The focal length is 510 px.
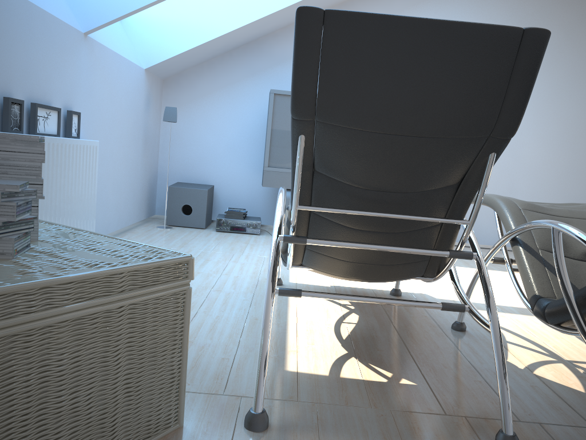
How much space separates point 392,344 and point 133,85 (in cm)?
336

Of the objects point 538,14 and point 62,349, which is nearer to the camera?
point 62,349

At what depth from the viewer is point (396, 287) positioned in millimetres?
3207

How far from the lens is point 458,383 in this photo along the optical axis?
196cm

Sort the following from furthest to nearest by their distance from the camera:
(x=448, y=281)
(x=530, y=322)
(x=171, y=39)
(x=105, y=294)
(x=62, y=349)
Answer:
(x=171, y=39)
(x=448, y=281)
(x=530, y=322)
(x=105, y=294)
(x=62, y=349)

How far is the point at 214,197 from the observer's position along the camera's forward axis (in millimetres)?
5612

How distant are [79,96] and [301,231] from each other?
222 cm

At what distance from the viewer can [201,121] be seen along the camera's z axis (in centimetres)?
551

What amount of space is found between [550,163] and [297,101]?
487cm

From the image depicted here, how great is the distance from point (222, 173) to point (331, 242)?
385cm

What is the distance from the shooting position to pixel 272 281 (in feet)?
5.70

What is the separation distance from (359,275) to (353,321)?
0.55 m

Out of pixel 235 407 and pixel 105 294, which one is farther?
pixel 235 407

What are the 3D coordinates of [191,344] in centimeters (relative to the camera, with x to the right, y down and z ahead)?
(-42, 52, 211)

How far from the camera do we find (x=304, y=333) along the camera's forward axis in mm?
2373

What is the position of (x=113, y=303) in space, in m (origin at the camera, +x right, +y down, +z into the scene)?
(-0.42, 0.20, 1.20)

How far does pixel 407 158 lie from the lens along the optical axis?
1692 mm

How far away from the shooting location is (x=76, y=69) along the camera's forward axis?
3.35 m

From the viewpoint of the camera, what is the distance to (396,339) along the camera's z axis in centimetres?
240

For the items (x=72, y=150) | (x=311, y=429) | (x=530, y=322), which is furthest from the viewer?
(x=72, y=150)

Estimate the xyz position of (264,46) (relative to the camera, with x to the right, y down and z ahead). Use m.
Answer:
(-0.30, -1.85, 5.41)

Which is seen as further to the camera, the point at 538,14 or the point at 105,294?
the point at 538,14

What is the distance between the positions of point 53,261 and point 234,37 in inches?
166
